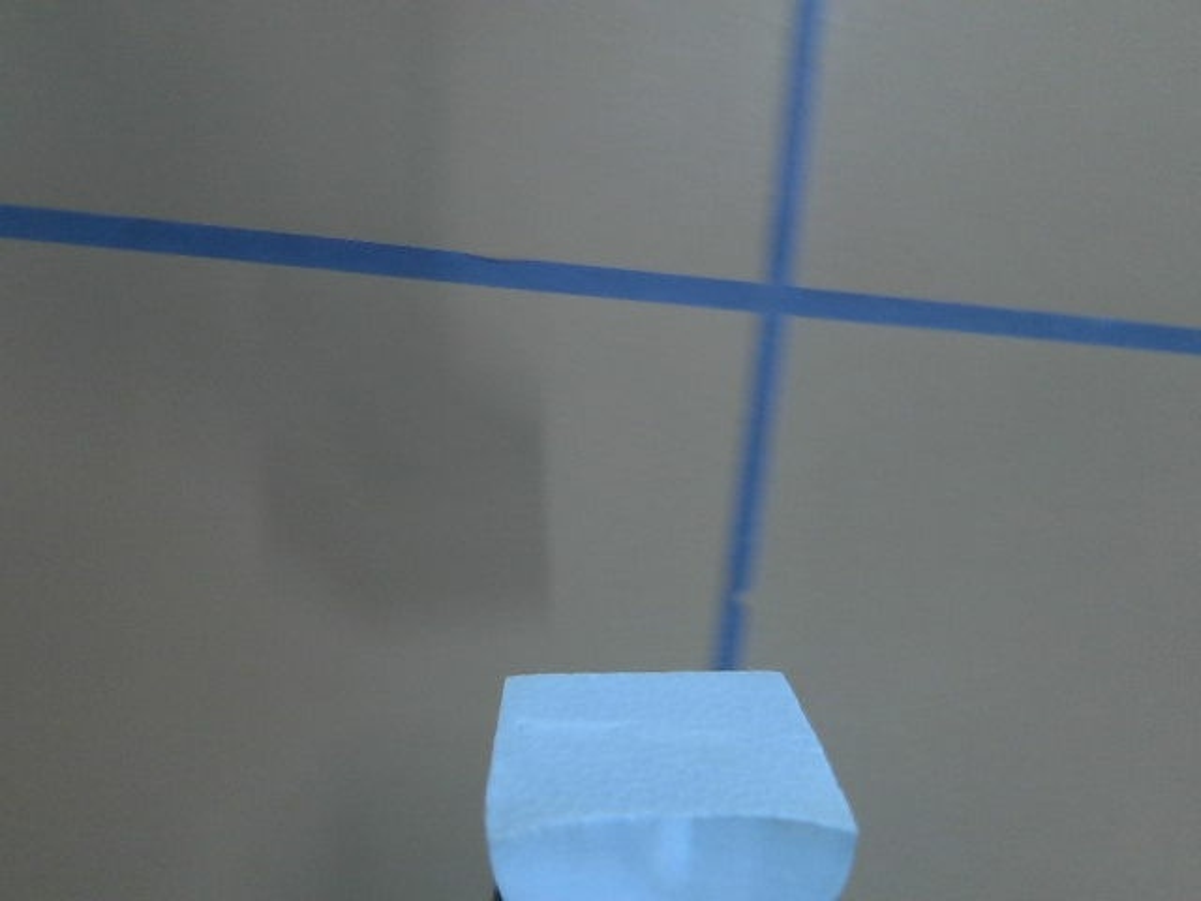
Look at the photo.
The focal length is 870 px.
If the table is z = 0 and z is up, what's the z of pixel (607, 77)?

It's 0 centimetres up.

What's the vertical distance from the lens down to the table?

It's 29 centimetres up.

